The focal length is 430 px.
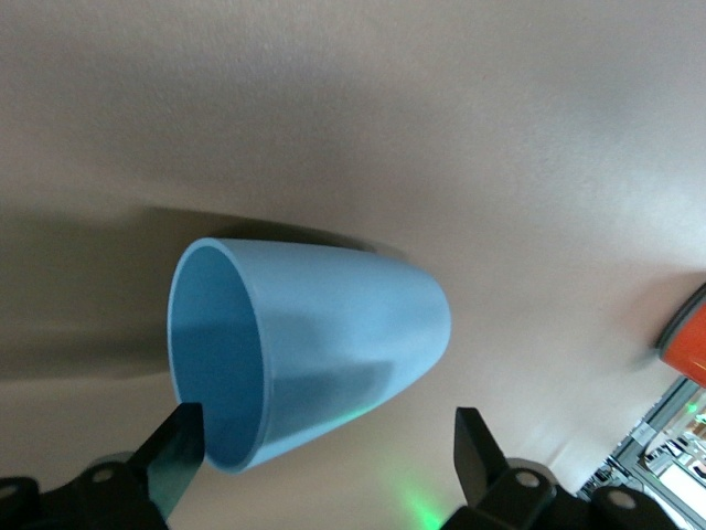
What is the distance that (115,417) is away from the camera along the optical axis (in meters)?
0.19

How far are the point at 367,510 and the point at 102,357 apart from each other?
12.99 inches

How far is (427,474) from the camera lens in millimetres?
445

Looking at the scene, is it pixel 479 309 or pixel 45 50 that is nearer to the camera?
pixel 45 50

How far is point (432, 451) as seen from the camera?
1.364 ft

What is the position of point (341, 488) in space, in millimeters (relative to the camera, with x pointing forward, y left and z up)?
(352, 12, -181)

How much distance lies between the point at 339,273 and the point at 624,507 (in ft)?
0.33

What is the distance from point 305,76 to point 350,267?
70 mm

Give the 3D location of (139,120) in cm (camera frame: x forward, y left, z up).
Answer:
(13.1, 6.7, 4.6)

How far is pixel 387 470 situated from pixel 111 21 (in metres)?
0.38

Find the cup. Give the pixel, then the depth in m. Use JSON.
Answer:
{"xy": [331, 342], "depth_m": 0.135}

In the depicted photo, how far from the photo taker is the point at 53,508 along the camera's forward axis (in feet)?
0.34

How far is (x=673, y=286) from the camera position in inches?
22.27

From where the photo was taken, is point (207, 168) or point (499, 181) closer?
point (207, 168)

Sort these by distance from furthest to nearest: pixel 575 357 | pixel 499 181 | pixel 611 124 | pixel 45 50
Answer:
1. pixel 575 357
2. pixel 611 124
3. pixel 499 181
4. pixel 45 50

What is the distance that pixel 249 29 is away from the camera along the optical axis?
13.3 centimetres

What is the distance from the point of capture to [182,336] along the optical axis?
164 millimetres

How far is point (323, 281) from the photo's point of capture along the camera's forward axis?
0.14m
